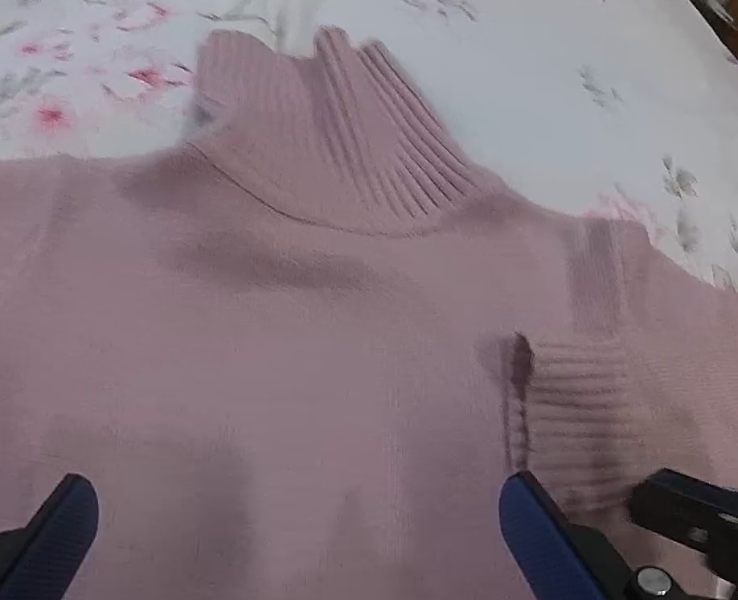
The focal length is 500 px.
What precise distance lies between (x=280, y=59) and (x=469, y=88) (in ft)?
0.44

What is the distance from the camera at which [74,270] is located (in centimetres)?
20.0

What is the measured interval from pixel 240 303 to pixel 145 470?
0.09 metres

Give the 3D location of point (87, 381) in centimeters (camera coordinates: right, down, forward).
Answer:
(-11.8, 3.3, 18.1)

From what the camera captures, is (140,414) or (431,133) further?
(431,133)

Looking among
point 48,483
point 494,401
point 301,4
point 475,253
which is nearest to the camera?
point 48,483

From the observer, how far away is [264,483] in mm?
186

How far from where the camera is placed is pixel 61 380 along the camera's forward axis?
177 mm

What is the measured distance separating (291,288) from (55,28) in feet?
0.88

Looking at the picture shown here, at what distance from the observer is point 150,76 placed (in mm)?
264

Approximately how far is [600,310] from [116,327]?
0.839 feet

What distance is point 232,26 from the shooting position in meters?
0.30

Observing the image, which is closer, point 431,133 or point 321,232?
point 321,232

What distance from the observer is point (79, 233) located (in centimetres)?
20.8

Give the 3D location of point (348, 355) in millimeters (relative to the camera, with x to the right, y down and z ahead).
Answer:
(-9, 25, 220)

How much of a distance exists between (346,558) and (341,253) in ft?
0.46

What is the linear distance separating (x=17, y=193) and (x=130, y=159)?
6.4 cm

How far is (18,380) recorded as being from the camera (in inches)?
6.70

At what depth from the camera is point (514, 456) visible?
218 millimetres

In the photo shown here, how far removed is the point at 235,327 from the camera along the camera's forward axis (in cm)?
21.2

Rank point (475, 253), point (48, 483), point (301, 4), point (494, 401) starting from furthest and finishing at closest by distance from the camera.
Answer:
point (301, 4)
point (475, 253)
point (494, 401)
point (48, 483)

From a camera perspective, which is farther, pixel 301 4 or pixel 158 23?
pixel 301 4

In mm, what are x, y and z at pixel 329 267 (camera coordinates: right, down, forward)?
(-19, -16, 236)
